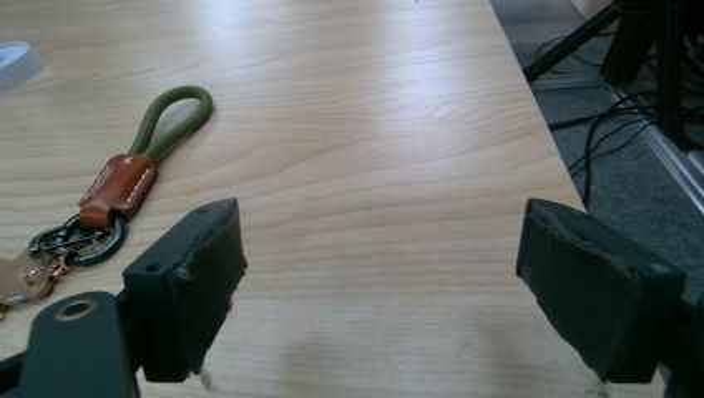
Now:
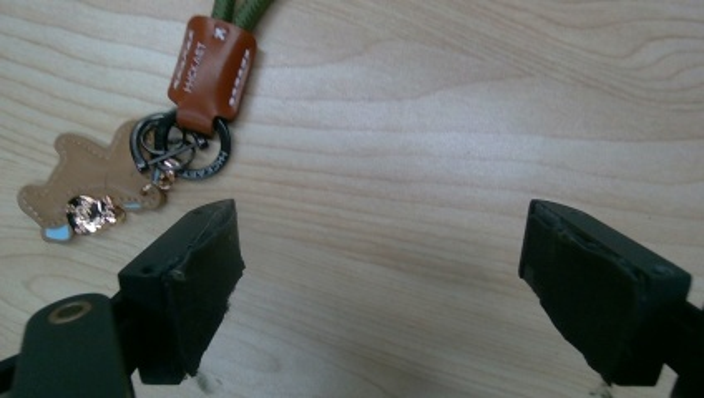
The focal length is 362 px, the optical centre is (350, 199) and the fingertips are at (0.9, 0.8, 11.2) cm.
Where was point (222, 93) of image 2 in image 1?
[122, 195]
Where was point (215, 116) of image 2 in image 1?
[113, 208]
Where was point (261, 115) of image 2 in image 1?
[155, 210]
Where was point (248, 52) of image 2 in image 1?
[149, 170]
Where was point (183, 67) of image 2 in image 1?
[96, 185]
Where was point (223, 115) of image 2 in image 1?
[120, 207]
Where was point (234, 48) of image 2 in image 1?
[137, 168]
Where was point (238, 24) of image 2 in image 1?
[144, 157]
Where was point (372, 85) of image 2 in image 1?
[244, 173]
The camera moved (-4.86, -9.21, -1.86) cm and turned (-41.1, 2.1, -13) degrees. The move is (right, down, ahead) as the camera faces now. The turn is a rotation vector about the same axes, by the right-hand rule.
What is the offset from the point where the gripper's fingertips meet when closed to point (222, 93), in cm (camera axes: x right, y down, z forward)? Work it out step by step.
Same point in image 1: (122, 195)
Lens distortion: small
Corrected for the turn = (122, 195) rotated by (41.1, -2.1, 13) degrees = (47, -221)
Disparity in y = -221 - 93 = -314 px
Pixels from centre = -221 - 199 = -420 px
Depth = (focal length · move down - pixels from centre · move ahead) / disparity = (362 · (-9.21) - (-420) · (-1.86)) / (-314) = (-3334.02 - 781.2) / (-314) = -4115.22 / (-314) = 13.1 cm
Right of the camera = (x - centre x) · depth / focal length = (222 - 350) · 13.1 / 362 = -4.6 cm
Down from the camera = (y - centre y) · depth / focal length = (93 - 199) · 13.1 / 362 = -3.8 cm
Offset = (right, down, depth) - fingertips = (-4.6, -3.8, 13.1) - (0.9, 0.8, 11.2) = (-5.5, -4.6, 1.9) cm
Would closing now pinch that exact spot? no
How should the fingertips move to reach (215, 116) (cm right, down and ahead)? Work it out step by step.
Same point in image 1: (113, 208)
Lens distortion: small
Corrected for the turn = (113, 208) rotated by (41.1, -2.1, 13) degrees = (39, -197)
Disparity in y = -197 - 116 = -313 px
Pixels from centre = -197 - 199 = -396 px
Depth = (focal length · move down - pixels from centre · move ahead) / disparity = (362 · (-9.21) - (-396) · (-1.86)) / (-313) = (-3334.02 - 736.56) / (-313) = -4070.58 / (-313) = 13.0 cm
Right of the camera = (x - centre x) · depth / focal length = (215 - 350) · 13.0 / 362 = -4.8 cm
Down from the camera = (y - centre y) · depth / focal length = (116 - 199) · 13.0 / 362 = -3.0 cm
Offset = (right, down, depth) - fingertips = (-4.8, -3.0, 13.0) - (0.9, 0.8, 11.2) = (-5.7, -3.8, 1.8) cm
Would closing now pinch that exact spot? no
